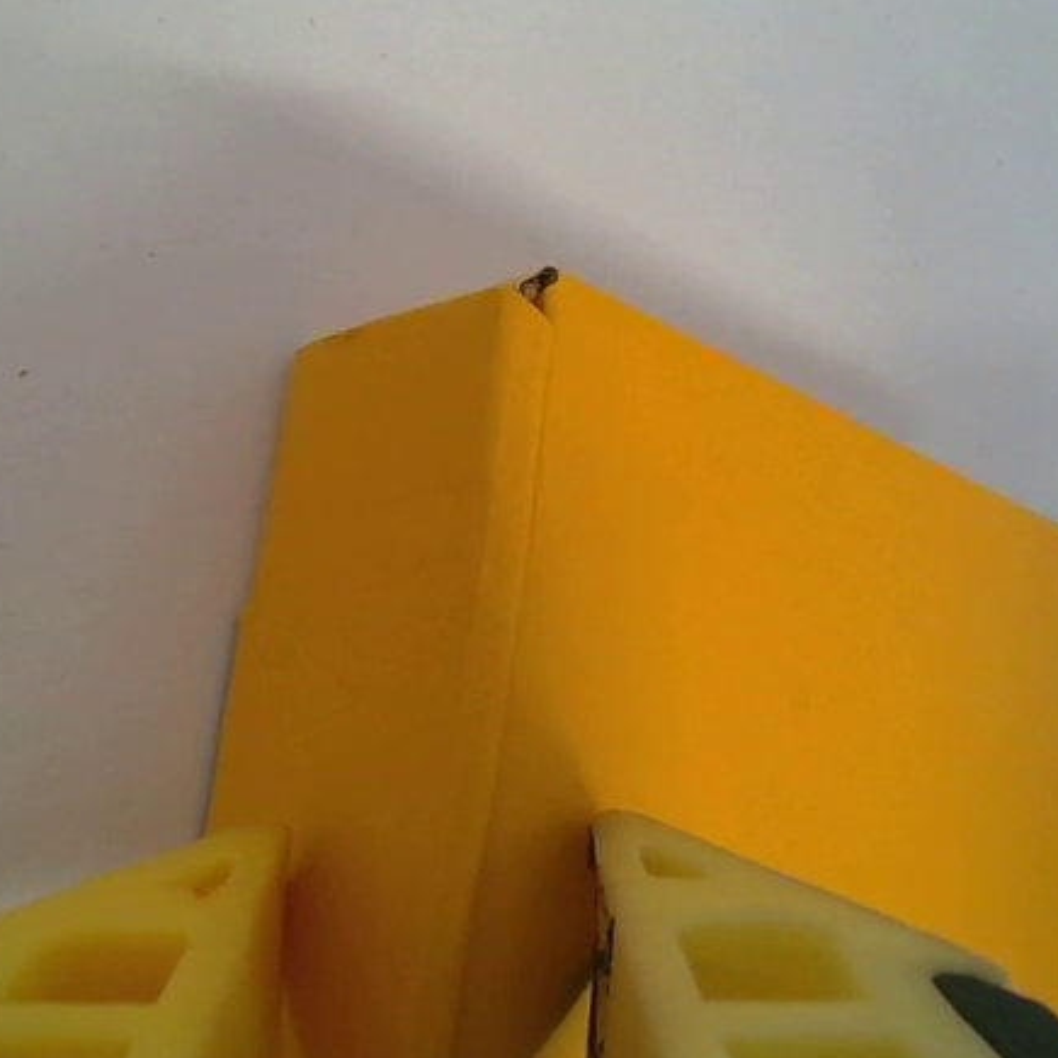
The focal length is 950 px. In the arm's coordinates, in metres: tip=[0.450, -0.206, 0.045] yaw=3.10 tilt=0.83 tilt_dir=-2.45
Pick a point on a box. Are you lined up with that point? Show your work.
Box: at (746, 641)
Where the gripper would land if lowered vertically: (440, 872)
Offset right in the image ≈ 0.041 m
Offset up in the image ≈ 0.021 m
Image right, in the arm's axes = (cos(yaw), sin(yaw)) = (cos(3.10), sin(3.10)) = (-0.999, 0.042)
Image up, in the arm's axes = (-sin(yaw), cos(yaw)) = (-0.042, -0.999)
Move = offset right × image right + offset up × image up = 0.041 × (-0.999, 0.042) + 0.021 × (-0.042, -0.999) = (-0.042, -0.019) m
Goal = tip + move = (0.450, -0.206) + (-0.042, -0.019) = (0.408, -0.225) m
Length of the move = √((-0.042)² + (-0.019)²) = 0.046 m
Lined up (within 0.02 m)? 0.046 ≥ 0.02, so no
